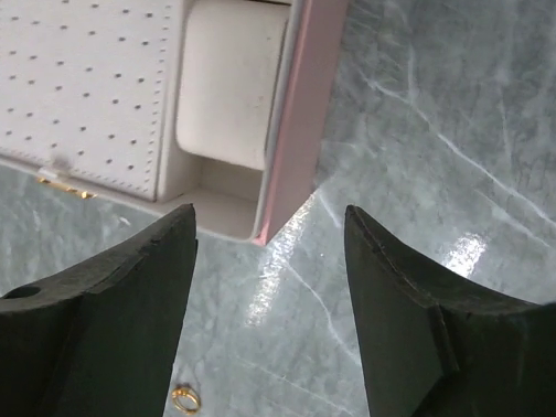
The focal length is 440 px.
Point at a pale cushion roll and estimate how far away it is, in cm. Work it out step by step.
Pixel: (233, 35)
Edges: (215, 159), (240, 0)
Apparent span = sqrt((240 - 215)**2 + (159 - 0)**2) = 161 px
True span ~ 6.9 cm
Depth = focal length * true span / apparent span = 440 * 6.9 / 161 = 18.9 cm
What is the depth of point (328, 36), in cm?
20.4
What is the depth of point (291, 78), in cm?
17.0
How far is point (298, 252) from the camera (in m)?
0.272
